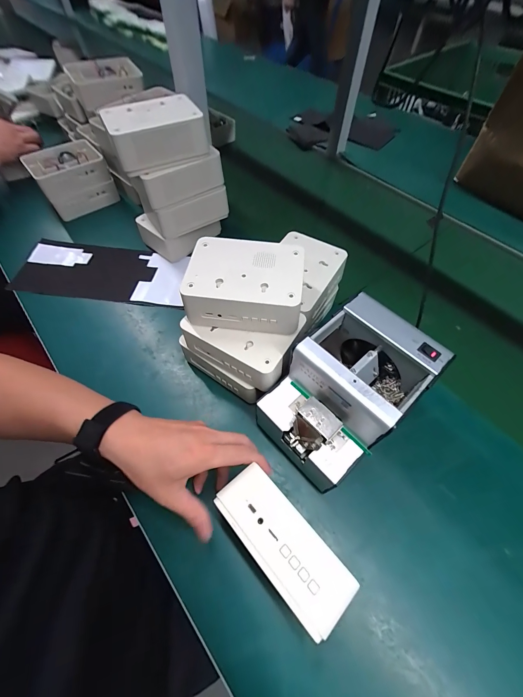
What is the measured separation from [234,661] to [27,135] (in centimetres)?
104.2

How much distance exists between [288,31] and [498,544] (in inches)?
115.60

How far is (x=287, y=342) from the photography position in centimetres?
35.7

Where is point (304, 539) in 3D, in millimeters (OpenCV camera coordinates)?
(39, 170, 261)

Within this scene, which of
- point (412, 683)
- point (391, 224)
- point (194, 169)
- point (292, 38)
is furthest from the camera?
point (292, 38)

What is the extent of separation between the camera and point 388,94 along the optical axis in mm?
1072

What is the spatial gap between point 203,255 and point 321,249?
189 mm

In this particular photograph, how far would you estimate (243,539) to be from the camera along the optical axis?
0.27 m

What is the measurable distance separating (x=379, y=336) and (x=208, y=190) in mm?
395

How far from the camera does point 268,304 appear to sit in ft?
1.06

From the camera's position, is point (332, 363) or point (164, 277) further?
point (164, 277)

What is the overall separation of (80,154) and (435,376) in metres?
0.80

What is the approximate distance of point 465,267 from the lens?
25.06 inches

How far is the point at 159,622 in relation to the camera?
1.127 feet

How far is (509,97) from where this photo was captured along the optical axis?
1.977ft

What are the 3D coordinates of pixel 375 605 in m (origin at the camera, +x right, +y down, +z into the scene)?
(0.123, 0.277, 0.315)

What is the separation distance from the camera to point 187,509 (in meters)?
0.29

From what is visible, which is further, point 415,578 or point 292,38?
point 292,38

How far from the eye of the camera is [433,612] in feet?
1.02

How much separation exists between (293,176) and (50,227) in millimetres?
732

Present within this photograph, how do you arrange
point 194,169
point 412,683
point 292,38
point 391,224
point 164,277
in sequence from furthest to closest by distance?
point 292,38 > point 391,224 > point 164,277 > point 194,169 > point 412,683

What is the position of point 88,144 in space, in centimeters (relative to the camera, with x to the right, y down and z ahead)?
(-38.7, -45.6, 65.3)
